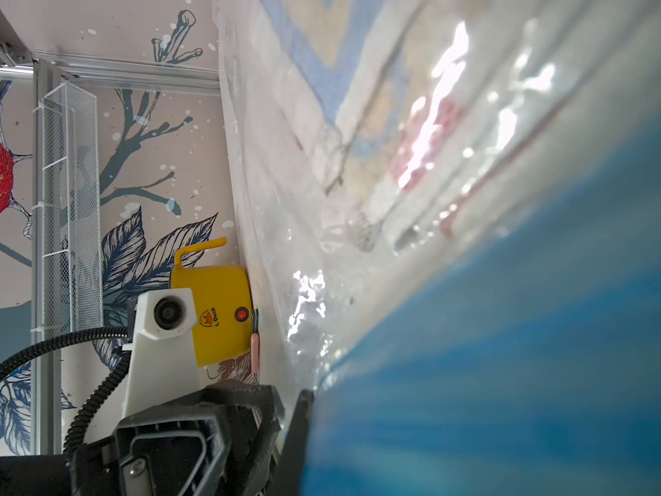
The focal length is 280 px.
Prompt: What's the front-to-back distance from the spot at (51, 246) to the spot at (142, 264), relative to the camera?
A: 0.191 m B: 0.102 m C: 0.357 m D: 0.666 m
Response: B

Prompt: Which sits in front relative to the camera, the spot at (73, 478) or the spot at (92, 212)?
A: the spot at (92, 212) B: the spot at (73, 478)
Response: B

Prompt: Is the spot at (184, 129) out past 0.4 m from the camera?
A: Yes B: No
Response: A

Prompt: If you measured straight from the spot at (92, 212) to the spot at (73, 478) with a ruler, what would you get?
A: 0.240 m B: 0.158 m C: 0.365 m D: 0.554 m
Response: D

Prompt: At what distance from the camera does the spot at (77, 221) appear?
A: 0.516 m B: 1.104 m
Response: A

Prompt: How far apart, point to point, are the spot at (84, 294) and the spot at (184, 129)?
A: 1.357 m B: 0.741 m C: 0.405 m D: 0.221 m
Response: C

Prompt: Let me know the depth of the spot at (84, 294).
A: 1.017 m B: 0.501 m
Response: B

